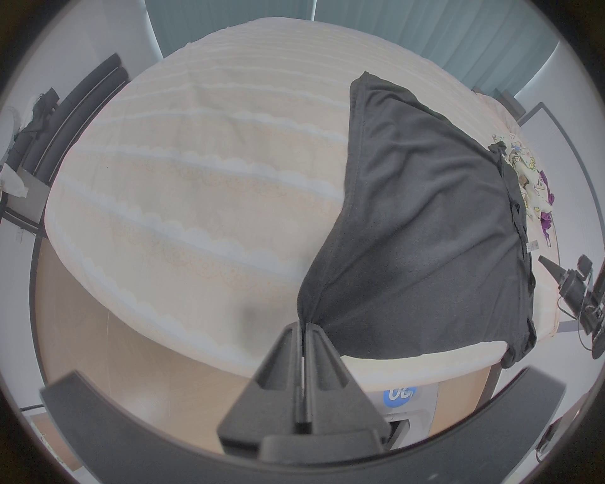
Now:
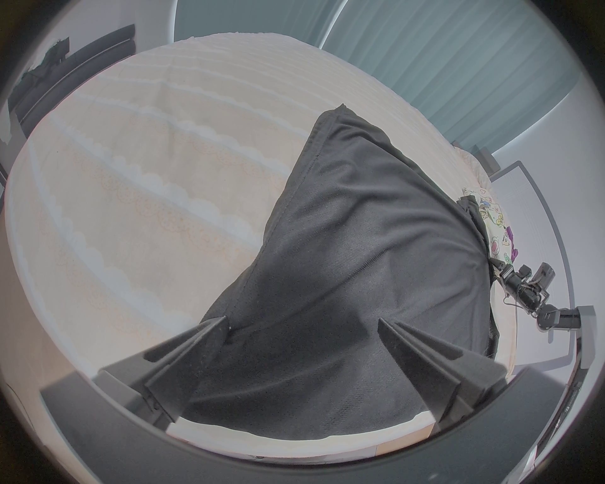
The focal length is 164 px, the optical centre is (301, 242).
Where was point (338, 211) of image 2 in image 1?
[395, 164]
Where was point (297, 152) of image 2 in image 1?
[346, 122]
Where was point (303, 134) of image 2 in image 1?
[344, 105]
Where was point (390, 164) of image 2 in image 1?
[422, 119]
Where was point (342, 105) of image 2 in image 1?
[365, 72]
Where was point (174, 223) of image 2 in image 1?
[271, 192]
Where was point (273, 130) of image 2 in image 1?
[318, 106]
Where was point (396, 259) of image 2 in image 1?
[447, 200]
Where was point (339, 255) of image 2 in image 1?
[405, 198]
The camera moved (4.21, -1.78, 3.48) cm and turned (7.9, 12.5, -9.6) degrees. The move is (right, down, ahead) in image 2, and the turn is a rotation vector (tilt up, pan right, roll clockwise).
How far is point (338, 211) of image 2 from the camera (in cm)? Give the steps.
Same point in image 1: (395, 164)
Lens distortion: too large to triangulate
Depth ≈ 14.3 cm
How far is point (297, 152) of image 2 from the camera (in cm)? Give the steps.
Same point in image 1: (346, 122)
Lens distortion: too large to triangulate
Depth ≈ 16.7 cm
